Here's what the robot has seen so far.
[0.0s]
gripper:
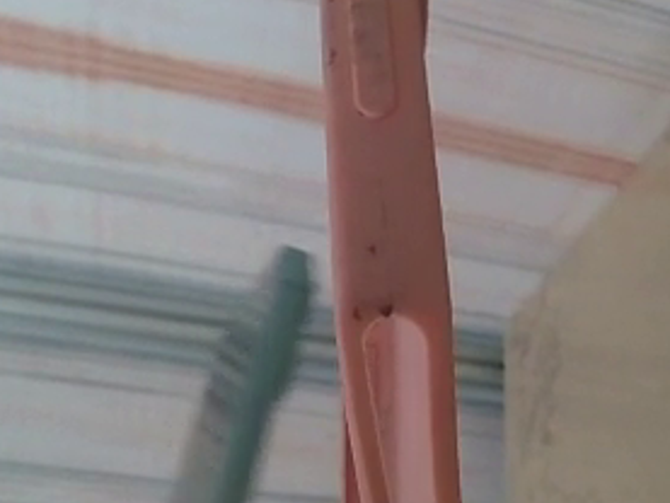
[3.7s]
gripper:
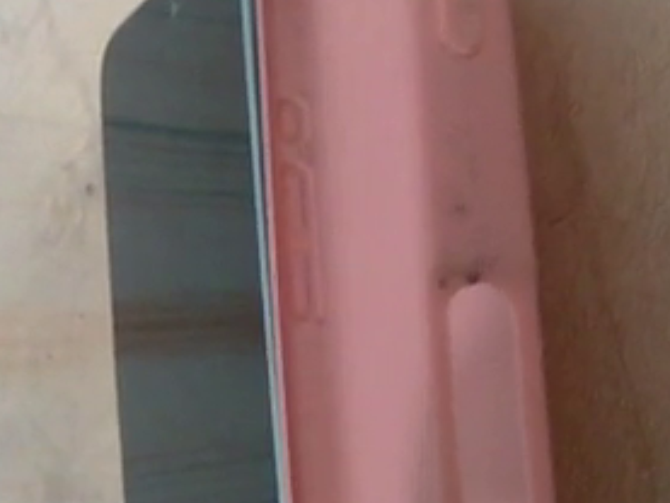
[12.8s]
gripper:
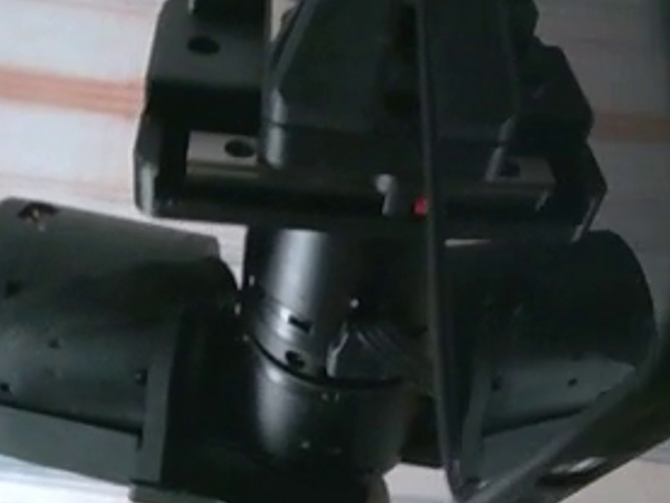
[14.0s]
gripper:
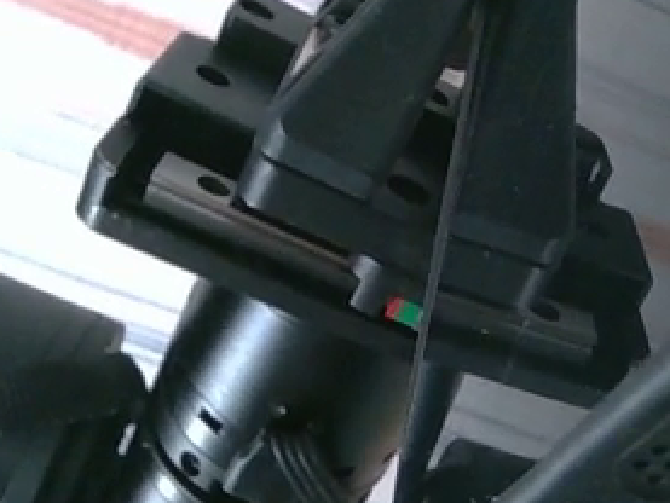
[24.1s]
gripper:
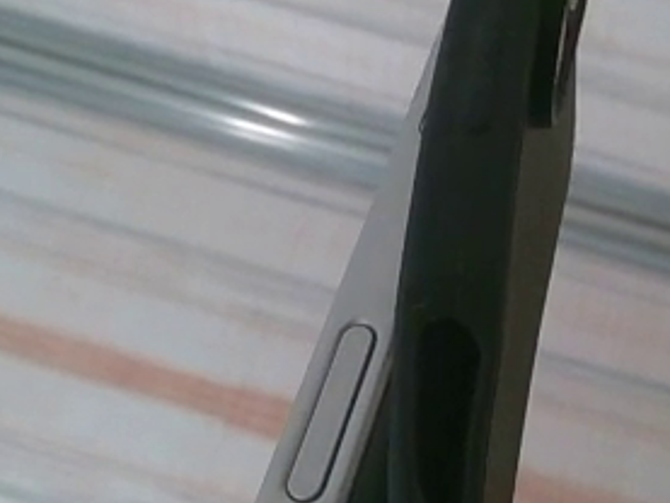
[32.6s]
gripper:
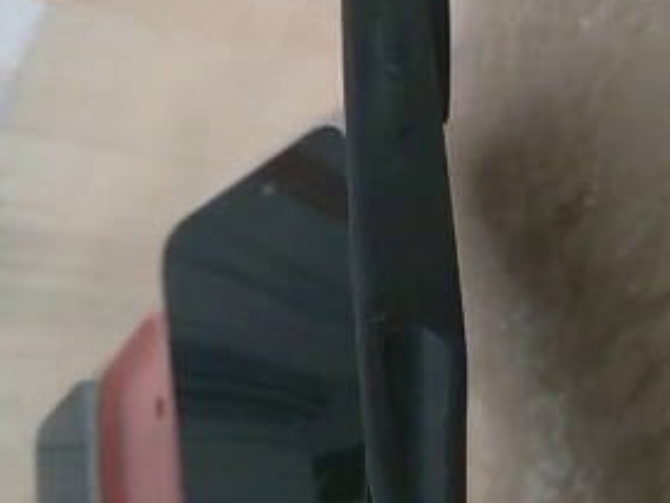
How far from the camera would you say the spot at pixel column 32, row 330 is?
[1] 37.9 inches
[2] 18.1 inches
[2] 18.1 inches

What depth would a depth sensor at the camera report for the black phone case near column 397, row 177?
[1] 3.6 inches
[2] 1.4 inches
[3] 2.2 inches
[1] 3.6 inches

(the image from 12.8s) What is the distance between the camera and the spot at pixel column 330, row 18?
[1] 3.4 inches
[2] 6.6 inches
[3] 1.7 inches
[2] 6.6 inches

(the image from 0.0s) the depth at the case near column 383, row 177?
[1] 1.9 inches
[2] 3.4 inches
[2] 3.4 inches

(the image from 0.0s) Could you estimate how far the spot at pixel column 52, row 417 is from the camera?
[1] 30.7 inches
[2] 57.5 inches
[1] 30.7 inches

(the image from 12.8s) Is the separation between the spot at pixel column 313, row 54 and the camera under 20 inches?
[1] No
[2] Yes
[2] Yes

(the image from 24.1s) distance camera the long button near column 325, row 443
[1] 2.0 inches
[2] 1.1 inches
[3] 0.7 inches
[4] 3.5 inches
[4] 3.5 inches

